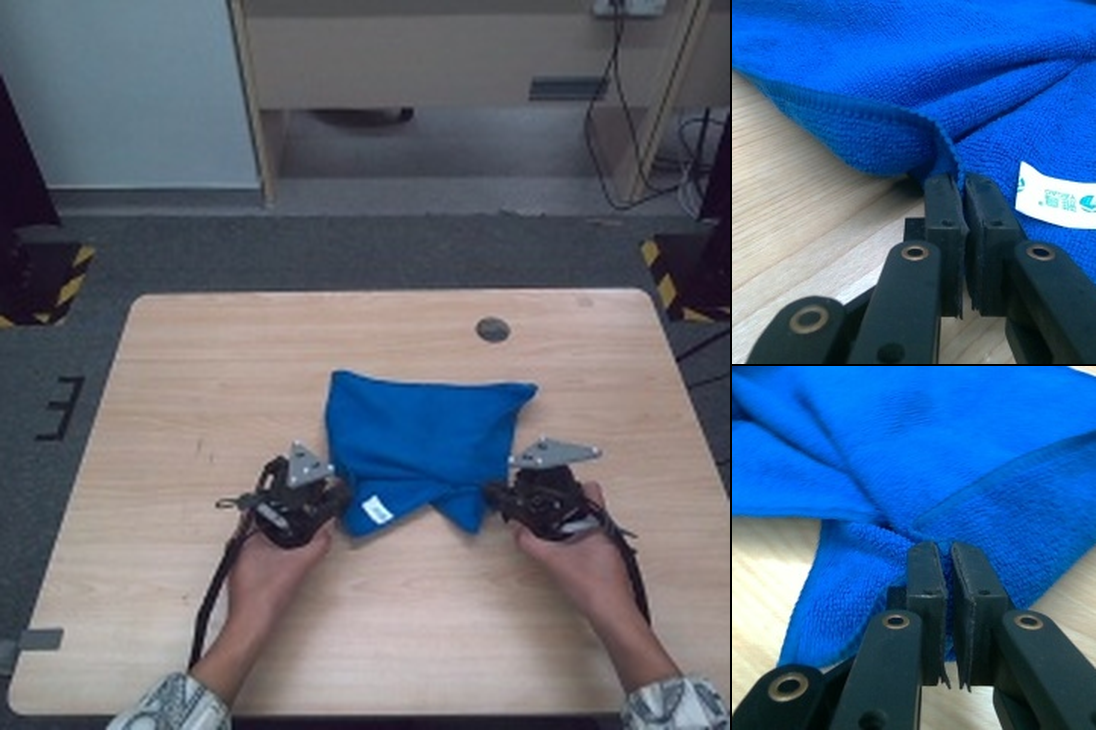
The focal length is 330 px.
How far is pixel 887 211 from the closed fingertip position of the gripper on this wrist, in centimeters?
2.7

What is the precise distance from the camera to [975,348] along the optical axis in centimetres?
10.3

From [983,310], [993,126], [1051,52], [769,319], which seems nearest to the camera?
[983,310]

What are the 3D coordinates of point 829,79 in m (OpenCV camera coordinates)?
(-0.036, -0.044, 0.143)

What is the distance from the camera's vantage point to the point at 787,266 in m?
0.115

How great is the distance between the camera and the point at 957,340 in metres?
0.104

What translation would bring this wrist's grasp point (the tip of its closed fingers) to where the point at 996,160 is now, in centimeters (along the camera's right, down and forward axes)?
(1.6, -1.5, 0.3)

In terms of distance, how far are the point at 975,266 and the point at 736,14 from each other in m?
0.189

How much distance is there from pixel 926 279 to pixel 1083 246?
5.9cm

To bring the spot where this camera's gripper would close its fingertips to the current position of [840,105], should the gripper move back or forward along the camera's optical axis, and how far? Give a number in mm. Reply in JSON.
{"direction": "back", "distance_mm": 21}

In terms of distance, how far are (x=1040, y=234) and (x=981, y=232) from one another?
0.110 feet

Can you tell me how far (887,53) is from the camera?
0.153 metres

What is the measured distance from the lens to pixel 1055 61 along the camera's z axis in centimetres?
15.4

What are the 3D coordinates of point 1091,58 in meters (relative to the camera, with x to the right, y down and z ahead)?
(0.090, -0.063, 0.163)

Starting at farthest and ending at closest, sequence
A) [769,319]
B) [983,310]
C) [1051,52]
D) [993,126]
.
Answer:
[1051,52]
[993,126]
[769,319]
[983,310]

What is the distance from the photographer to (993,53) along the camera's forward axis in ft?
0.466

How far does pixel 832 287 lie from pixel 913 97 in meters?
0.076

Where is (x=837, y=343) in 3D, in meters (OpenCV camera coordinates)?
(-0.013, 0.027, 0.055)

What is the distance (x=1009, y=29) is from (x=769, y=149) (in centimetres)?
12.3

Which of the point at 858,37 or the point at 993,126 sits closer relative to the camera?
the point at 993,126

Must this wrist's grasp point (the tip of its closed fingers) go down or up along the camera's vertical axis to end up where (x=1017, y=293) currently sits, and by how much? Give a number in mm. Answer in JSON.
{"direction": "down", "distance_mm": 17}

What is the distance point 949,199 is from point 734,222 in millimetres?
84

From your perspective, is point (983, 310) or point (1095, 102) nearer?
point (983, 310)

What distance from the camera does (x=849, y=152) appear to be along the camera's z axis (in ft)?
0.321

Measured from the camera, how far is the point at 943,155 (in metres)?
0.101

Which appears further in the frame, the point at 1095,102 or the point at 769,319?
the point at 1095,102

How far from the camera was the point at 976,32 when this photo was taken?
0.518 ft
